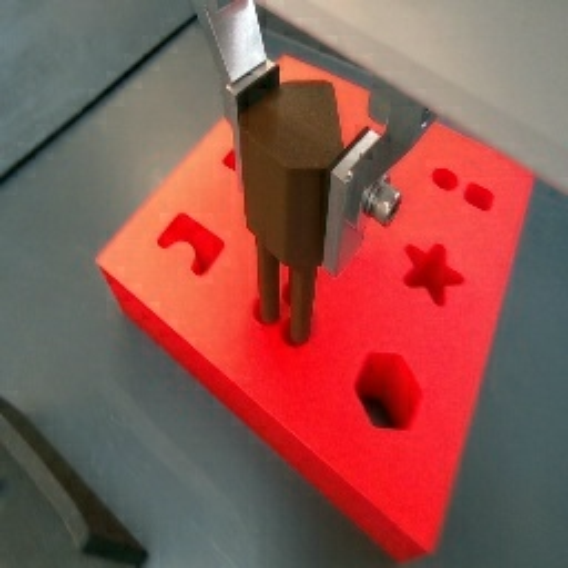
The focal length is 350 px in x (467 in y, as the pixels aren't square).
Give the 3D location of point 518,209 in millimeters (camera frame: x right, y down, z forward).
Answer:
(169, -39, 241)

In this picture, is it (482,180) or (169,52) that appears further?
(169,52)

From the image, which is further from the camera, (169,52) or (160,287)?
(169,52)

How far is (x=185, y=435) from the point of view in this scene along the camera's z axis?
22.4cm

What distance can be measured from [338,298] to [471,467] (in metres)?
0.116

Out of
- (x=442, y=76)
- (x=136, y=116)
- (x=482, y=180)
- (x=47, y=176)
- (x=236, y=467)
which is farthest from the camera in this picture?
(x=136, y=116)

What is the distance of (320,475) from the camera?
187 millimetres

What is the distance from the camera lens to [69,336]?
256mm

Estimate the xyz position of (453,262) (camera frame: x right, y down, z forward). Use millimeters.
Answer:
(113, -10, 222)

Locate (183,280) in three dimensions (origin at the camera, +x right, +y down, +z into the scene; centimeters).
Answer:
(-5.9, -0.1, 21.8)

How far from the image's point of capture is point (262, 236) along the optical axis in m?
0.148

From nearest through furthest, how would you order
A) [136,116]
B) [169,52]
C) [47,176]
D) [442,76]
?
[442,76]
[47,176]
[136,116]
[169,52]

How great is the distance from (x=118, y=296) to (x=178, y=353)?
57 millimetres

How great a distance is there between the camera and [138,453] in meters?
0.219

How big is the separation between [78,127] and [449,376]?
38.6cm

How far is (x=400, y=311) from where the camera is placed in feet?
0.676

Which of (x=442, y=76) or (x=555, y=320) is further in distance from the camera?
(x=555, y=320)

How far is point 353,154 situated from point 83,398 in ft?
0.721

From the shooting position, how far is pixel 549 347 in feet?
0.819

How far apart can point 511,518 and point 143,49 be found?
0.482m

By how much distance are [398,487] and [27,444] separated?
0.591ft

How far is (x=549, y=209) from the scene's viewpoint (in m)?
0.308

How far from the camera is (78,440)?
22.3cm
